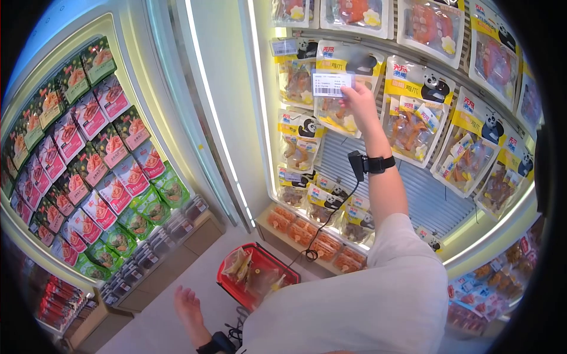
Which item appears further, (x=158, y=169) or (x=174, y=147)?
(x=174, y=147)

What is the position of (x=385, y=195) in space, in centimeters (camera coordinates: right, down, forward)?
(24.5, 4.8, 34.3)

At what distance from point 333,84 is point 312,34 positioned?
0.36 meters

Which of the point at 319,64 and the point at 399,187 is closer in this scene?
the point at 399,187

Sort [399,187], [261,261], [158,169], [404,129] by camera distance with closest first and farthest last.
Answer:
[399,187] → [404,129] → [158,169] → [261,261]

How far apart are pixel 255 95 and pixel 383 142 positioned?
1.875 feet

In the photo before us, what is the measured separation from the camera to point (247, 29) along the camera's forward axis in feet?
1.71

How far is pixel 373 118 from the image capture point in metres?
0.32

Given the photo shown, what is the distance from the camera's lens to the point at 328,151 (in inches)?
33.33

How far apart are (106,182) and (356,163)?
1.31 metres

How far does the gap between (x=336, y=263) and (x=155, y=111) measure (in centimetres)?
147.5

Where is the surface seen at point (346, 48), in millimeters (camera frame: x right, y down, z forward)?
(223, -378, 423)

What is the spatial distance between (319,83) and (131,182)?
3.869 ft

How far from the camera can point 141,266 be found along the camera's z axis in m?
1.02

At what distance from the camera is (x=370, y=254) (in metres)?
0.29

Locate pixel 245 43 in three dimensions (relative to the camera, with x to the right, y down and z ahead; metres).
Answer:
(-0.108, -0.504, 0.570)

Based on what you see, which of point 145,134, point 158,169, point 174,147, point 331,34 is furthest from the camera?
point 174,147

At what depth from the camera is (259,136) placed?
2.998 ft

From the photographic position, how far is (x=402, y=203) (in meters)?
0.32

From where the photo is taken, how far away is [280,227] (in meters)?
1.17

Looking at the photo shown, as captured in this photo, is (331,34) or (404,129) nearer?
(404,129)

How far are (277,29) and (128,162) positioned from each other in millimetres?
1096

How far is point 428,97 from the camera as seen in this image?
329 mm
